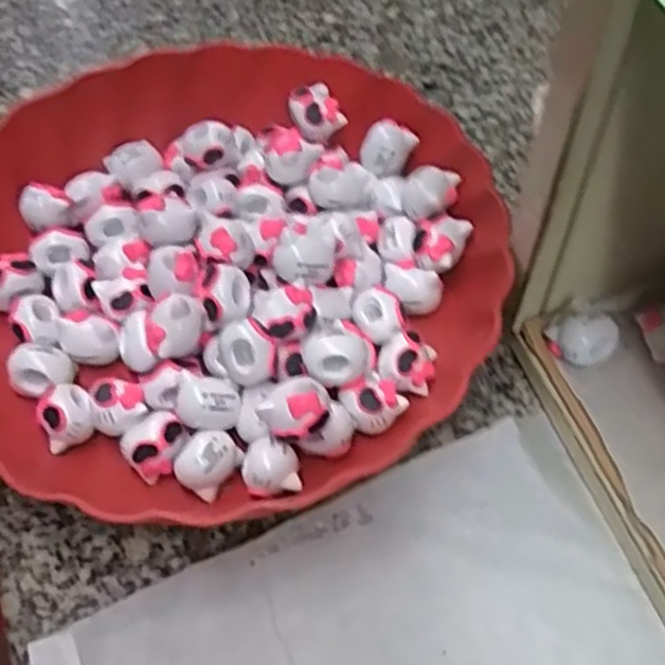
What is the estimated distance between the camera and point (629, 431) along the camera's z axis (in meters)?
0.313

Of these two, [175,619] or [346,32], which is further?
[346,32]

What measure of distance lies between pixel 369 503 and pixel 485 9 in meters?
0.365

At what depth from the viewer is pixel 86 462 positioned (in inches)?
12.92

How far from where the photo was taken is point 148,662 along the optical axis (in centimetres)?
28.1

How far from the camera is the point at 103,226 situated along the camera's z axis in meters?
0.388

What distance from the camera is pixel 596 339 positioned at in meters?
0.322

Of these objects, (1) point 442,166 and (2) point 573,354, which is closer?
(2) point 573,354

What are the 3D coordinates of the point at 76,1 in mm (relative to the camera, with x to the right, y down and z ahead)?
(-167, -215, 546)

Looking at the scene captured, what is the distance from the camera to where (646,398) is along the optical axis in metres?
0.323

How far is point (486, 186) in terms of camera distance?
364 mm

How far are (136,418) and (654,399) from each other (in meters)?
0.212

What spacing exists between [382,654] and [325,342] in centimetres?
11.9

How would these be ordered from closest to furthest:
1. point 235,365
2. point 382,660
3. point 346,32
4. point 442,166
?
point 382,660 < point 235,365 < point 442,166 < point 346,32

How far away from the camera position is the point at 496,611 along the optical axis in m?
0.285

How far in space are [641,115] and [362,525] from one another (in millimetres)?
211

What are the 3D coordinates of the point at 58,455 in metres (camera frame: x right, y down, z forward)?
(-0.111, 0.050, 0.326)

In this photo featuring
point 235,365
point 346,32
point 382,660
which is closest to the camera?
point 382,660

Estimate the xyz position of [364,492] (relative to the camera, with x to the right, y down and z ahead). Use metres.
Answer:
(0.013, 0.063, 0.307)

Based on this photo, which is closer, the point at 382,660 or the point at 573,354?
the point at 382,660

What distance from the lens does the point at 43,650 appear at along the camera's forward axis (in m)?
0.288

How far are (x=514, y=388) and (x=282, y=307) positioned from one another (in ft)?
0.357
